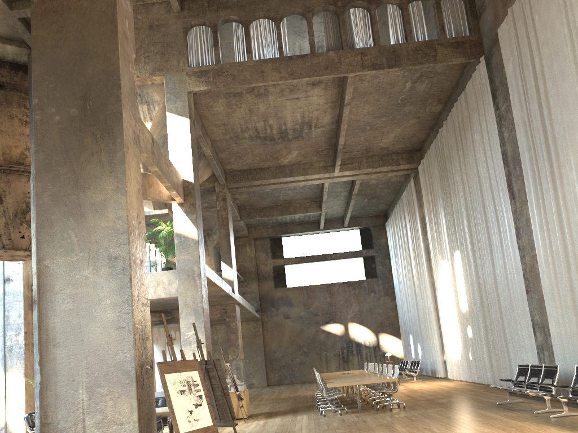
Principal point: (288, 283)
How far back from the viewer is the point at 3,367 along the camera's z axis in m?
42.1

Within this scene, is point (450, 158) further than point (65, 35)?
Yes

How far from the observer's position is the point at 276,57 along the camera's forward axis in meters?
13.4

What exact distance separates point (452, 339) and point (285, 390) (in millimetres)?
8561

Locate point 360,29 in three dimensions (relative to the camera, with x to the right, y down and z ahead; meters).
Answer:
(1.98, -7.06, 13.79)

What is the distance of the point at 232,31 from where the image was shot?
1846 cm

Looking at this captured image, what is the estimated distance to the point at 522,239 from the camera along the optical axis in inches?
474

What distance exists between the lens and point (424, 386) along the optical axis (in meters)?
17.6

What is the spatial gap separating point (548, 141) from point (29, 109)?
31.5ft

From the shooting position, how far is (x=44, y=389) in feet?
18.0

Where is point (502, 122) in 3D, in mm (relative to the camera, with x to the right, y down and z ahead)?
(5384, -4059, 12501)

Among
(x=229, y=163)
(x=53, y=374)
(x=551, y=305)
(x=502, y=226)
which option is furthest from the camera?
(x=229, y=163)

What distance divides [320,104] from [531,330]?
30.4 ft

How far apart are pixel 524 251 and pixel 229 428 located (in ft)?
26.9

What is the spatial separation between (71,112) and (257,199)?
61.7 ft

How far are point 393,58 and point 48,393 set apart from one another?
1194 centimetres

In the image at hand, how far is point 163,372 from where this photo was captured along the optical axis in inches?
215

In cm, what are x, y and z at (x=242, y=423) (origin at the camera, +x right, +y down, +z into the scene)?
(-112, 341, 1209)

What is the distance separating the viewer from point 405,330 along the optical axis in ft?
86.9

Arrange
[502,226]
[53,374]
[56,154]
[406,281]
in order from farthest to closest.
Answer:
1. [406,281]
2. [502,226]
3. [56,154]
4. [53,374]

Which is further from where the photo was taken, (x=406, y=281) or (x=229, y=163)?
(x=406, y=281)

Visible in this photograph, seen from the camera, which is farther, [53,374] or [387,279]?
[387,279]

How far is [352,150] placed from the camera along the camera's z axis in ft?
64.9
